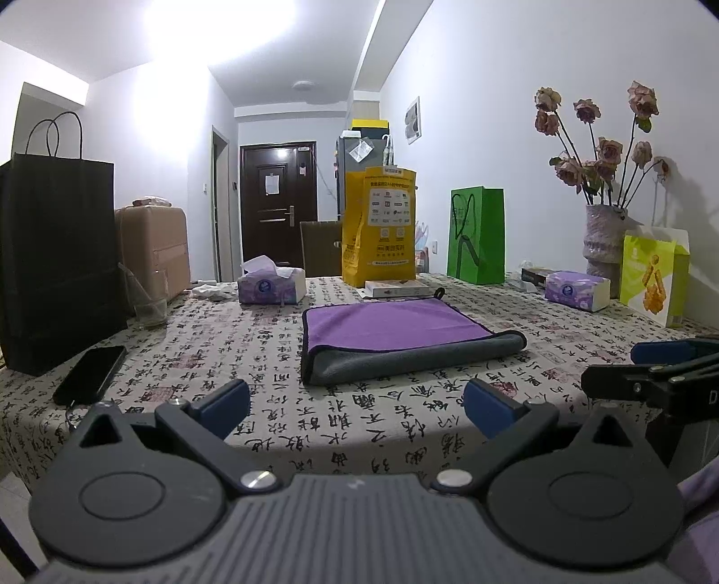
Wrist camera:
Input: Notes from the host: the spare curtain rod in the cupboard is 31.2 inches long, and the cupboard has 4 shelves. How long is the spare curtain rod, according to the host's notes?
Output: 31.2 inches
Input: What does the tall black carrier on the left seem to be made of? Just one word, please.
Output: Paper
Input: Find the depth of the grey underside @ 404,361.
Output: 15 inches.
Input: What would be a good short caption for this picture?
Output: A gripper faces a cluttered table in a bright white room.
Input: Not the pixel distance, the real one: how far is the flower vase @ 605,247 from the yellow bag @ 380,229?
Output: 23 inches.
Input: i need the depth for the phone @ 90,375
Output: 13 inches.
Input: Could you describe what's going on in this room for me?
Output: A long table with a patterned cloth fills a bright, white-walled room, with a dark door at the far end. On it are several bags, tissue packs, a phone, a vase of dusty pink flowers and a purple and grey cloth with a black edge. Dark gripper parts with blue pads fill the foreground.
